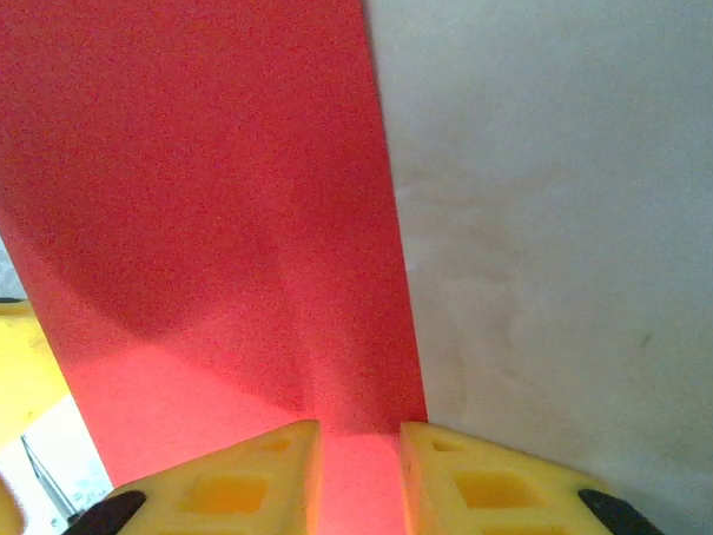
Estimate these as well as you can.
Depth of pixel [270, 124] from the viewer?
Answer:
approx. 8.2 centimetres
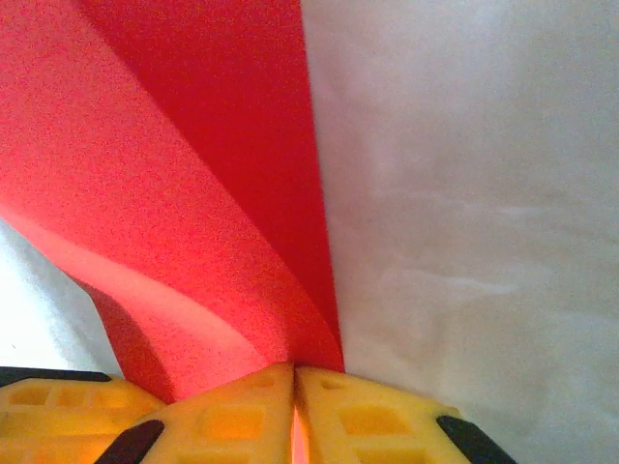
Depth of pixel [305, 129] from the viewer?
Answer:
approx. 6.3 centimetres
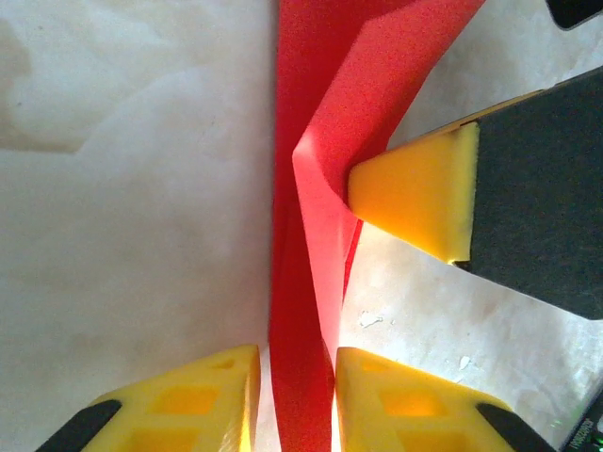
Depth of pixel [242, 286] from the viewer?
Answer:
approx. 10.0 centimetres
